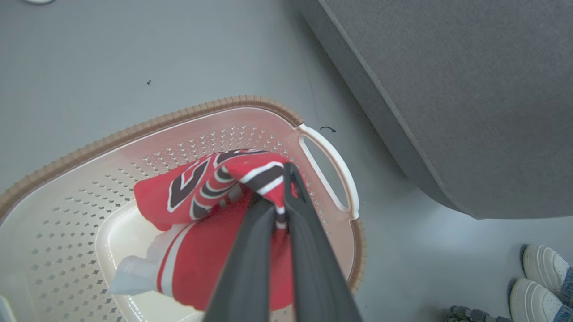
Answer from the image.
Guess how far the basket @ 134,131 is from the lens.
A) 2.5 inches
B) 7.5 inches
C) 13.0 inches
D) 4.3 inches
B)
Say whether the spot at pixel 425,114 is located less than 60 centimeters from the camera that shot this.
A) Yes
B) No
A)
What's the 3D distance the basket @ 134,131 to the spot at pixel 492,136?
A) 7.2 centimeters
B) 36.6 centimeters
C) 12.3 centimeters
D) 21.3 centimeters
B)
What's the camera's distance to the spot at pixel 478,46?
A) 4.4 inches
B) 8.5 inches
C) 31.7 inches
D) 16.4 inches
B)
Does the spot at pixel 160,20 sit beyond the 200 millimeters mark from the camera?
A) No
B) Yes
B)
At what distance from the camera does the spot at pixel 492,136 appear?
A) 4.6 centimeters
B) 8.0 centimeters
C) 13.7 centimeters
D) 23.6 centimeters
D)
